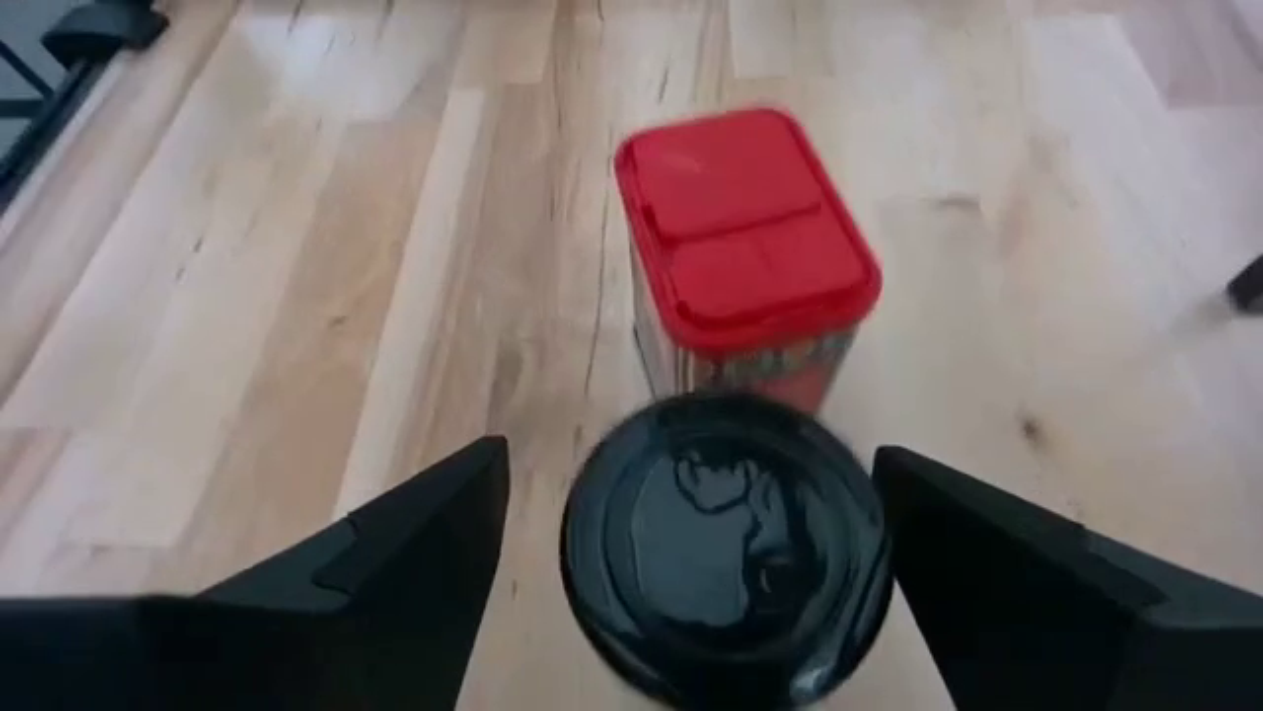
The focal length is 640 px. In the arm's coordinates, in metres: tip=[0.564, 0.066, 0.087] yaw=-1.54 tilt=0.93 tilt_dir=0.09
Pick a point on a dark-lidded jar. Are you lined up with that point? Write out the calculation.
Dark-lidded jar: at (721, 544)
Where the gripper would land if it went straight down: (695, 469)
Offset right in the picture ≈ 0.002 m
Offset up in the picture ≈ -0.019 m
Picture right, in the arm's axes = (cos(yaw), sin(yaw)) = (cos(-1.54), sin(-1.54)) = (0.031, -1.000)
Picture up, in the arm's axes = (-sin(yaw), cos(yaw)) = (1.000, 0.031)
Move = offset right * picture right + offset up * picture up = 0.002 * (0.031, -1.000) + (-0.019) * (1.000, 0.031) = (-0.019, -0.003) m
New position = tip + move = (0.564, 0.066) + (-0.019, -0.003) = (0.545, 0.063) m
Length of the move = sqrt((-0.019)^2 + (-0.003)^2) = 0.019 m
Lined up (within 0.02 m)? 0.019 < 0.02, so yes
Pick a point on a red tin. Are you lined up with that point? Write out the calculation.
Red tin: at (746, 249)
Where the gripper would land if it went straight down: (695, 469)
Offset right in the picture ≈ 0.014 m
Offset up in the picture ≈ 0.051 m
Picture right, in the arm's axes = (cos(yaw), sin(yaw)) = (cos(-1.54), sin(-1.54)) = (0.031, -1.000)
Picture up, in the arm's axes = (-sin(yaw), cos(yaw)) = (1.000, 0.031)
Move = offset right * picture right + offset up * picture up = 0.014 * (0.031, -1.000) + 0.051 * (1.000, 0.031) = (0.051, -0.012) m
New position = tip + move = (0.564, 0.066) + (0.051, -0.012) = (0.615, 0.054) m
Length of the move = sqrt(0.051^2 + (-0.012)^2) = 0.052 m
Lined up (within 0.02 m)? 0.052 >= 0.02, so no
